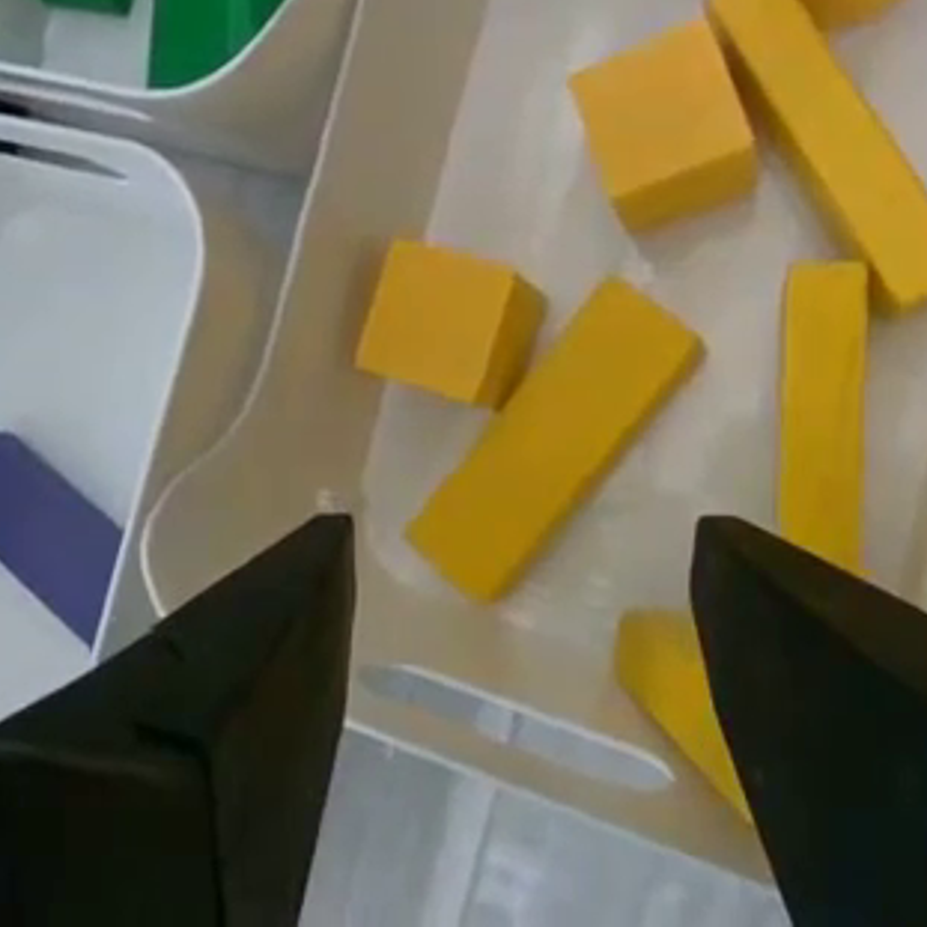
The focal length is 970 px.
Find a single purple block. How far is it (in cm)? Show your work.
Location: (31, 526)
Edge pixels: (7, 567), (78, 491)
Size in pixels = sqrt((78 - 7)**2 + (567 - 491)**2) = 104 px
Physical size ~ 2.7 cm
Depth = focal length * physical size / size in pixels = 970 * 2.7 / 104 = 25.2 cm
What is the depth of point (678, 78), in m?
0.194
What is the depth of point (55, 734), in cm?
6.2
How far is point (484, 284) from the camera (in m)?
0.205
